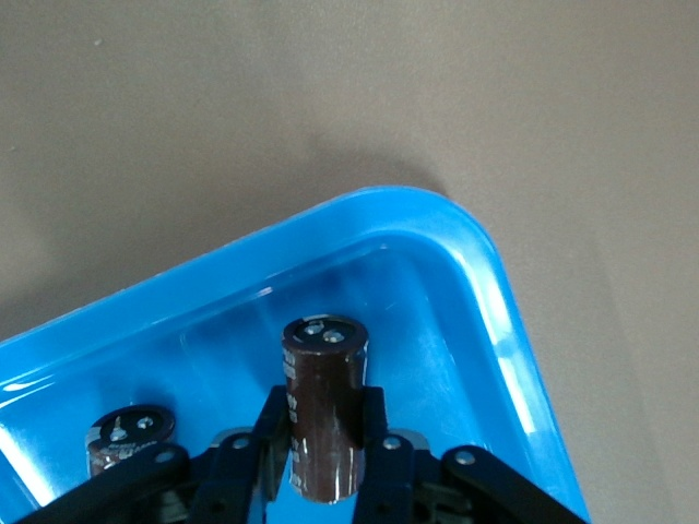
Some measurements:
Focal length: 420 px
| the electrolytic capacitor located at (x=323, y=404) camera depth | 0.136m |
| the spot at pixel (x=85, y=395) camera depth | 0.171m |
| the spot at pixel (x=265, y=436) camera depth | 0.125m |
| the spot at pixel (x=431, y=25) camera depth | 0.139m |
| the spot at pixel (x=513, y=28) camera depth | 0.139m |
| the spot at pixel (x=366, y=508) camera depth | 0.086m |
